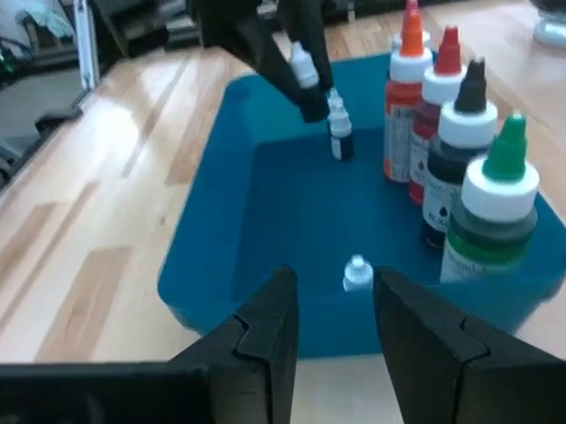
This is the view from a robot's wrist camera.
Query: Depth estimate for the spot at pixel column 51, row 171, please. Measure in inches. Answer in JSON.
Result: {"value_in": 16.9}
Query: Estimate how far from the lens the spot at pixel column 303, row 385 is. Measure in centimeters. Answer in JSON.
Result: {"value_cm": 20.1}
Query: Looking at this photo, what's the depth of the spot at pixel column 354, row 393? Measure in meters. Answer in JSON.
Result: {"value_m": 0.192}
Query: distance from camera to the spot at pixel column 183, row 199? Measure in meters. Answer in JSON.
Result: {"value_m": 0.345}
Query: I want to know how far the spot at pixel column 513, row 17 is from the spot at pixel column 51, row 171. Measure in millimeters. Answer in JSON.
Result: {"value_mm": 640}
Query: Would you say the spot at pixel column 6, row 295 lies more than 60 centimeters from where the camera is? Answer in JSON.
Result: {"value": false}
